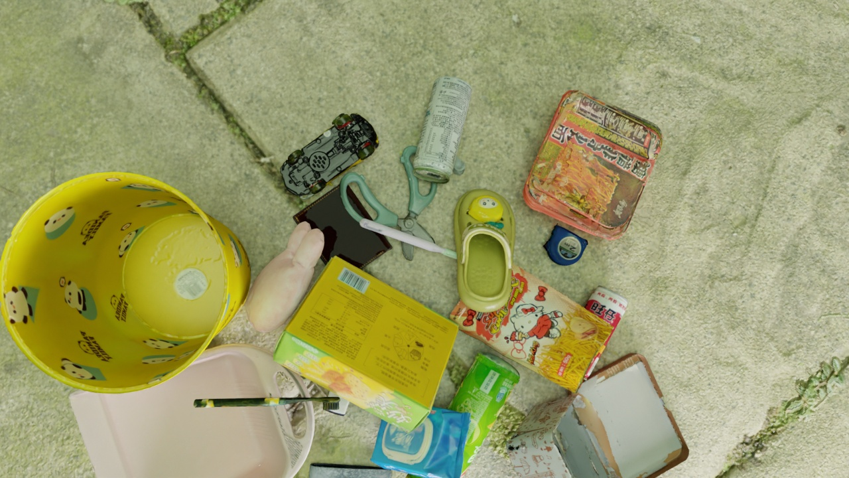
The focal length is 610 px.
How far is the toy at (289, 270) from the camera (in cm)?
83.4
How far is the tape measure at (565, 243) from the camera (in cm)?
91.4
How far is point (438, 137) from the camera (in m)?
0.850
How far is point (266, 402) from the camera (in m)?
0.770
